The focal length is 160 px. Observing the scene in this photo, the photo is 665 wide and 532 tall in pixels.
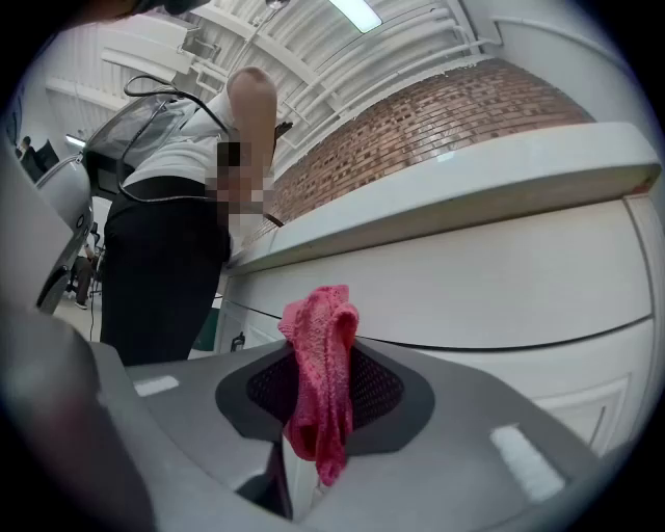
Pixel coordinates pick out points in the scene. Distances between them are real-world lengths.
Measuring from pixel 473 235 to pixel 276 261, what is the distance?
27.2 centimetres

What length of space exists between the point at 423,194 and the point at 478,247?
0.060m

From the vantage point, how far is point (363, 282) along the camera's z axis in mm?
160

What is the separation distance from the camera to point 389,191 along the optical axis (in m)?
0.124

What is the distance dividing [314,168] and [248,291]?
1.446 meters

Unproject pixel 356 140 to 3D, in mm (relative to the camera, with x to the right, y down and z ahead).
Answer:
(198, -971, 1073)

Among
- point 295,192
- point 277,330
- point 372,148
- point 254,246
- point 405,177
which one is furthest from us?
point 295,192

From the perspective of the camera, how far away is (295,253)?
222 millimetres

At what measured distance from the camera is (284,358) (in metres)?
0.075

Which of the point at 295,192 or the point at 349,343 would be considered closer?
the point at 349,343

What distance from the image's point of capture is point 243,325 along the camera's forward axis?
0.351 m

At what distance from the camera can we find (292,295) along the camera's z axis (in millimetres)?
241

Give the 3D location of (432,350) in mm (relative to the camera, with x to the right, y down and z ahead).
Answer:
(76, 68, 98)

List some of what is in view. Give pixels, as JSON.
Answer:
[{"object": "cloth", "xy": [321, 373]}, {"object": "white sink cabinet", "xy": [498, 281]}]

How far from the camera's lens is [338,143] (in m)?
1.263

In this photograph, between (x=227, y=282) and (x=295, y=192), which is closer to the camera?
(x=227, y=282)

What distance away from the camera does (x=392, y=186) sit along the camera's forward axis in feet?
0.403

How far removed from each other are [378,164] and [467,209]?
0.945 meters
